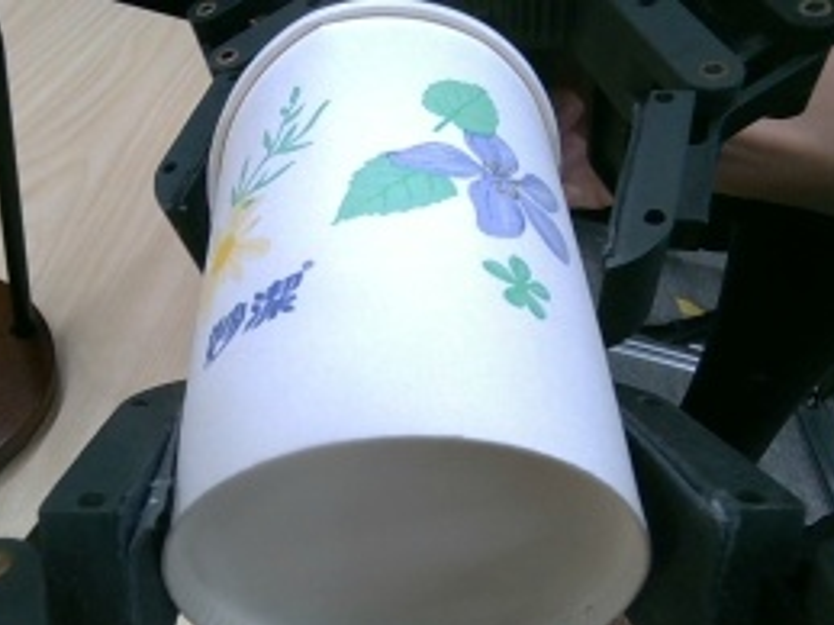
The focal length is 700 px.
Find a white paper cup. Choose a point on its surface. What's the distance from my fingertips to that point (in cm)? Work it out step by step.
Where the fingertips would meet: pixel (382, 433), depth ≈ 11.4 cm
White paper cup: pixel (410, 539), depth ≈ 6.7 cm
Forward = object depth - fingertip depth = 6.7 - 11.4 = -4.7 cm
Right of the fingertips ≈ -0.1 cm
Down from the fingertips ≈ 0.7 cm
Distance = √(forward² + right² + down²) = √((-4.7)² + (-0.1)² + 0.7²) = 4.8 cm
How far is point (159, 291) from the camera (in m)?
0.288
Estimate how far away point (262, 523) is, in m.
0.065
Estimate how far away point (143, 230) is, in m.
0.314
